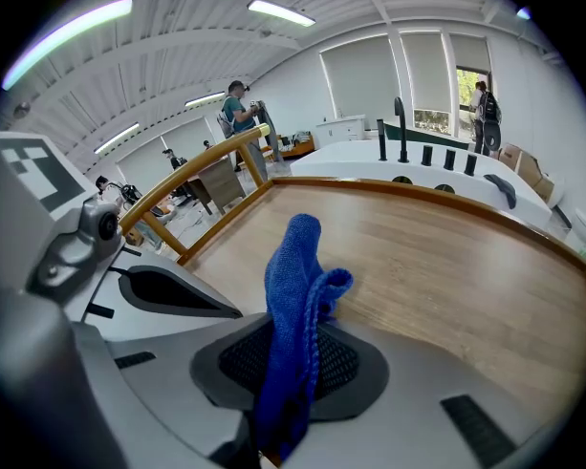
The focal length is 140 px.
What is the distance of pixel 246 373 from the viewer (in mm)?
58

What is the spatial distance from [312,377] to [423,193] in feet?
0.75

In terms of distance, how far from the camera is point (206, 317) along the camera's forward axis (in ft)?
0.26

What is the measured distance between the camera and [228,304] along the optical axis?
106 mm

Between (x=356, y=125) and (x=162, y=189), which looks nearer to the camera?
(x=162, y=189)

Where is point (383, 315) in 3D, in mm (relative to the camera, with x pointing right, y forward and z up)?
(69, 89, -60)

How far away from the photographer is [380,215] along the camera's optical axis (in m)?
0.16

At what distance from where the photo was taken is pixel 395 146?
2.423 feet

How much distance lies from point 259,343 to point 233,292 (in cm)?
9.4

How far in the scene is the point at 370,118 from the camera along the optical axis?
255.4 cm

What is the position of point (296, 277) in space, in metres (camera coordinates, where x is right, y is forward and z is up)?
(0.003, 0.097, -0.030)

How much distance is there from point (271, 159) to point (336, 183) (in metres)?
3.30

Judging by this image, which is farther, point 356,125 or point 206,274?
point 356,125

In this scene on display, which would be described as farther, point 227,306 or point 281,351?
point 227,306

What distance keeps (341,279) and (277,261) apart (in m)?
0.05

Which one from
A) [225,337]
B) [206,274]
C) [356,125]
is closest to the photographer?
[225,337]

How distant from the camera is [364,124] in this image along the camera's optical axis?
2.70 m

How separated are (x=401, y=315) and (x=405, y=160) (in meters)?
0.74

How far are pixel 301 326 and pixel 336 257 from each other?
8.0 centimetres

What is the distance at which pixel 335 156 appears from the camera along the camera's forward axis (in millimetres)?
841

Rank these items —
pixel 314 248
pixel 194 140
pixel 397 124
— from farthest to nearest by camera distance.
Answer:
pixel 194 140 → pixel 397 124 → pixel 314 248

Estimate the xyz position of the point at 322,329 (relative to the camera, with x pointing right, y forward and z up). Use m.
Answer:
(0.018, 0.075, -0.056)

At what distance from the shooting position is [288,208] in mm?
243
